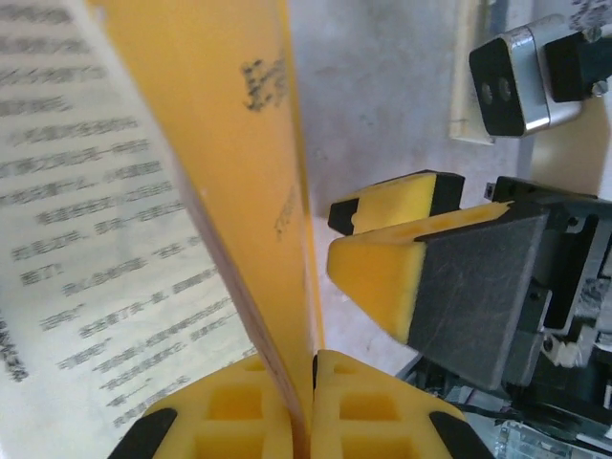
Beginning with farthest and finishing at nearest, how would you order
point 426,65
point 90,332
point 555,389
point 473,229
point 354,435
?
point 555,389 > point 426,65 > point 90,332 > point 473,229 > point 354,435

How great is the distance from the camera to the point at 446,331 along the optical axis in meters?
0.115

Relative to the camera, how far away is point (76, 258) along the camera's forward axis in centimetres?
12.6

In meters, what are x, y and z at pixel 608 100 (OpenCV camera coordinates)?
(0.111, -0.047, 0.134)

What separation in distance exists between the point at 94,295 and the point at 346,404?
0.103m

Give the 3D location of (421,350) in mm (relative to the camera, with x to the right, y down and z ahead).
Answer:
(38, 37, 118)

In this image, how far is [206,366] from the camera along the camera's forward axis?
0.570ft

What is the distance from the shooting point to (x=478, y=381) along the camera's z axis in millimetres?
118

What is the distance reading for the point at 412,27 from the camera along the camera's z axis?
279 mm

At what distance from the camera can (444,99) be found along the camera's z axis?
33.8 centimetres

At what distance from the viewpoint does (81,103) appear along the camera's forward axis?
4.80 inches

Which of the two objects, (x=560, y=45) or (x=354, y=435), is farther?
(x=560, y=45)

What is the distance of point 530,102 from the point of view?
5.73 inches

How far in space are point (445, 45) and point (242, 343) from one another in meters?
0.302

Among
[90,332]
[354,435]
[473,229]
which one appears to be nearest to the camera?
[354,435]

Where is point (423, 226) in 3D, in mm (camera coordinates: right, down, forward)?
(41, -2, 126)

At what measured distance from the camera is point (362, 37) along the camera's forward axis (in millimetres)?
233

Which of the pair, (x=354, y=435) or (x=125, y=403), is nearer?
(x=354, y=435)

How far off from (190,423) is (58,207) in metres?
0.093

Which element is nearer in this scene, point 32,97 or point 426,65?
point 32,97

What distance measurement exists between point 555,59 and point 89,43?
16.3 centimetres

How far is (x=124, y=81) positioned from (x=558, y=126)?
16.6cm

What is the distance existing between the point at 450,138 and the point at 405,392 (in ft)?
1.113
